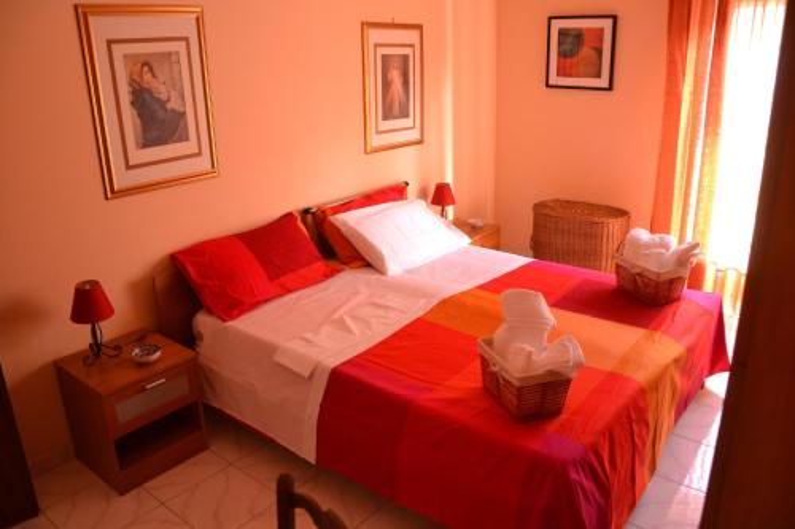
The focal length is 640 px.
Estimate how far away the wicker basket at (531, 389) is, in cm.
208.4
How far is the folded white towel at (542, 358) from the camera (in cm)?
206.1
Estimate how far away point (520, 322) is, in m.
2.18
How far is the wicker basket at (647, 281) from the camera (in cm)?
292.2
